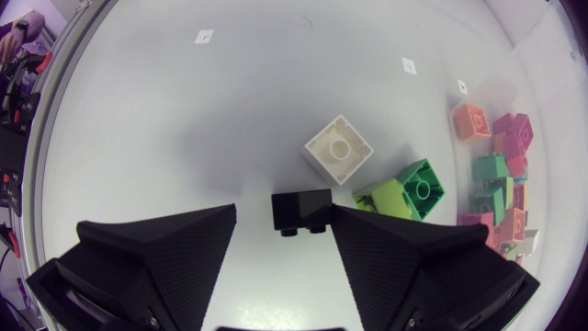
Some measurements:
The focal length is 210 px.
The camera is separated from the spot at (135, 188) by 13.2 centimeters.
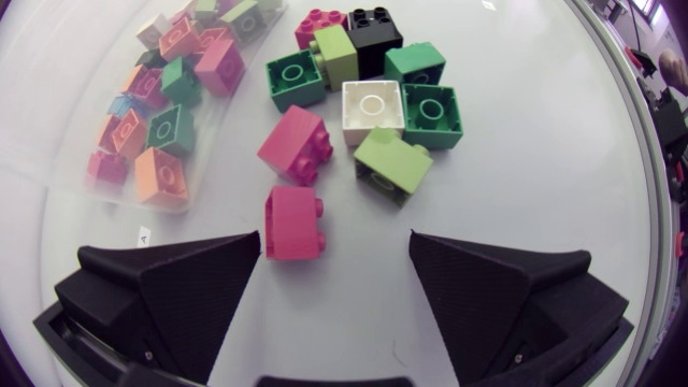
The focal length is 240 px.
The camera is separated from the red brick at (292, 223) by 9.7 centimeters.
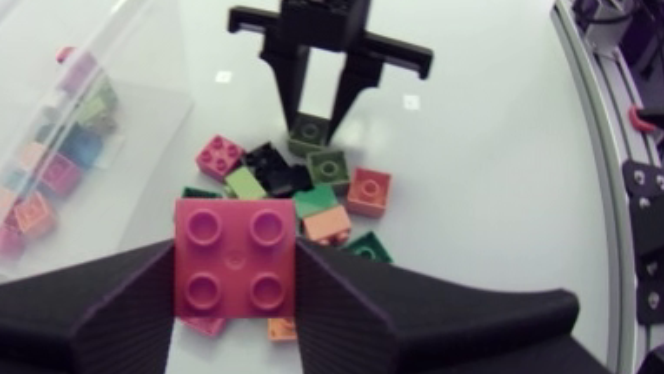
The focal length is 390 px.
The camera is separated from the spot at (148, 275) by 7.1 centimeters.
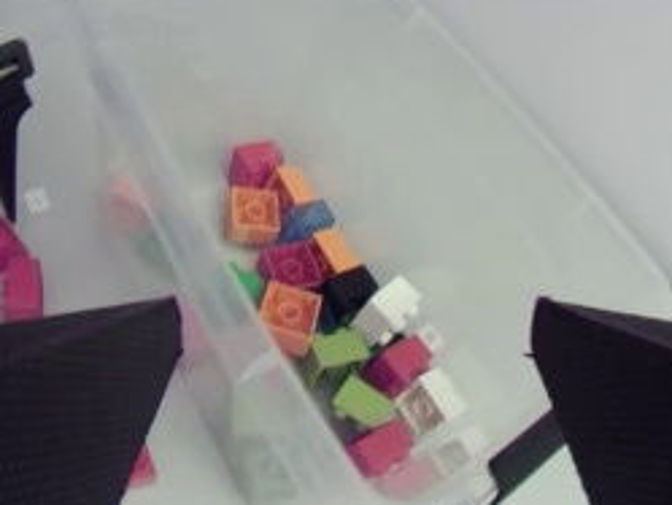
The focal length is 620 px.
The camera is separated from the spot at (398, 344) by 37.1 centimeters.
